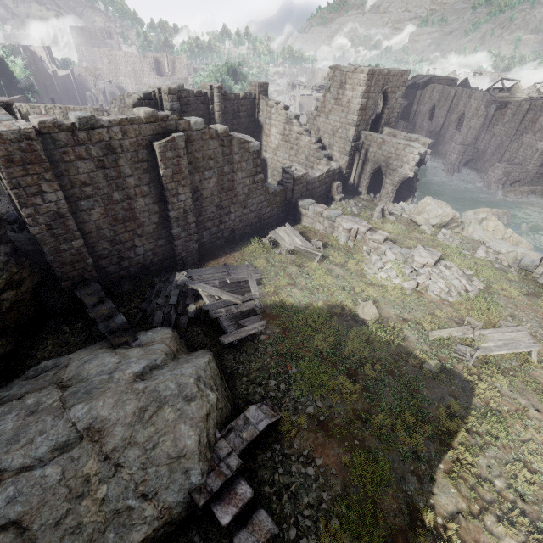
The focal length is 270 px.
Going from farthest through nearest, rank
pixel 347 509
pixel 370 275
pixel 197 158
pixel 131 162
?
pixel 370 275 > pixel 197 158 > pixel 131 162 > pixel 347 509

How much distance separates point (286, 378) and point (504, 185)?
142ft

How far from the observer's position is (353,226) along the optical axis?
1697 centimetres

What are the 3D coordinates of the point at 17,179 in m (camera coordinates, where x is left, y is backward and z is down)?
(8.10, -8.66, -2.94)

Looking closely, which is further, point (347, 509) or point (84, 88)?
point (84, 88)

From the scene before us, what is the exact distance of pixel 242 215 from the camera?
17156 millimetres

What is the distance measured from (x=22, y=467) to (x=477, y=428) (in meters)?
12.2

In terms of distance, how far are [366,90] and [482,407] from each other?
77.9 ft

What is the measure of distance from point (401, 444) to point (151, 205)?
13.2 metres

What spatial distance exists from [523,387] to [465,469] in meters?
4.42

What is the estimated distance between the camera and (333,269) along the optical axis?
15422 millimetres

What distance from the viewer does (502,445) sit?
26.4ft

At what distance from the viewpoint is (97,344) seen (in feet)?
31.3

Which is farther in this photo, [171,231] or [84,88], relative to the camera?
[84,88]

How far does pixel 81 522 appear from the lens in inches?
228

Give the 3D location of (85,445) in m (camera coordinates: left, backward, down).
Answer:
(4.45, -6.49, 4.15)

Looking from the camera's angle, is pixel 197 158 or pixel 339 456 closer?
pixel 339 456

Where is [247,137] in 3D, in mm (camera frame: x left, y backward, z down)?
(1336, -15000, -7383)

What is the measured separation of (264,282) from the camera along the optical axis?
14.4 metres

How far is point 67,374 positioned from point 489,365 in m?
14.6

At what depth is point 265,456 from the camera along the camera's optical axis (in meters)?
7.69

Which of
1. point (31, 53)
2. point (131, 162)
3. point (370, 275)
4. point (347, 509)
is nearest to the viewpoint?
point (347, 509)

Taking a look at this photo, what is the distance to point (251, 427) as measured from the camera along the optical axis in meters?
7.55
